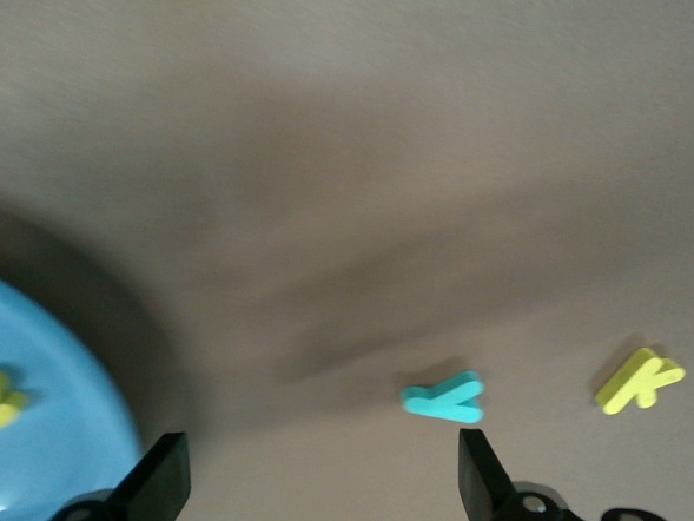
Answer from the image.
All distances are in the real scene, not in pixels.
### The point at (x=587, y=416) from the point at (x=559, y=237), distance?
The point at (x=559, y=237) lies at a distance from the point at (x=587, y=416) of about 95 mm.

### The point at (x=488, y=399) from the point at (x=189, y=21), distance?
The point at (x=189, y=21) lies at a distance from the point at (x=488, y=399) of about 182 mm.

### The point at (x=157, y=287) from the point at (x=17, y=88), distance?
The point at (x=17, y=88) lies at a distance from the point at (x=157, y=287) of about 74 mm.

